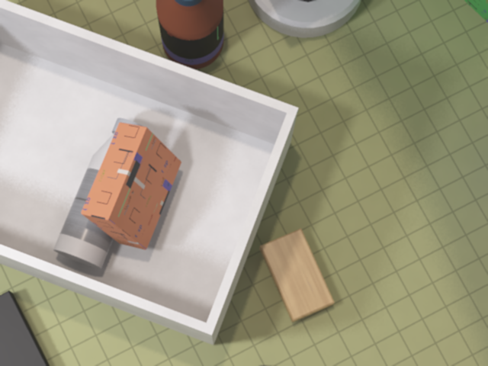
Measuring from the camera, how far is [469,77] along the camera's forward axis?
1.072 meters

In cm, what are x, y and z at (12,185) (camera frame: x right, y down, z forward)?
(-21.2, 0.2, 104.1)

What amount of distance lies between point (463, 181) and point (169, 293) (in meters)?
0.290

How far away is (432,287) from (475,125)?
6.27 inches

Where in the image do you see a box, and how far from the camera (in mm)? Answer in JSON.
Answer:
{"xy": [132, 186], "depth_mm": 960}

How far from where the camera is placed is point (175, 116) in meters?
1.057

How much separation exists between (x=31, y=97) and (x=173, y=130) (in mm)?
136

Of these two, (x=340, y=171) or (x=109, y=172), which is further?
(x=340, y=171)

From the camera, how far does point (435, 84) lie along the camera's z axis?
1.070 meters

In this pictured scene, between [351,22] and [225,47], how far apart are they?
123 millimetres

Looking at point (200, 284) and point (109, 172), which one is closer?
point (109, 172)

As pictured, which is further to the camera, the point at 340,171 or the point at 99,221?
the point at 340,171

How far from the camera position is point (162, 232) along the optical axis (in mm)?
1034

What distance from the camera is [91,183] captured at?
99.9 cm

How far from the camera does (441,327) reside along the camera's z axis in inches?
40.26

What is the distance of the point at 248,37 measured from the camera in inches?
42.39

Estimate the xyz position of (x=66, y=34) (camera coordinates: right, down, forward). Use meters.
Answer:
(-0.150, -0.125, 0.958)

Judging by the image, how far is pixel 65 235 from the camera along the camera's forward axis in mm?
992
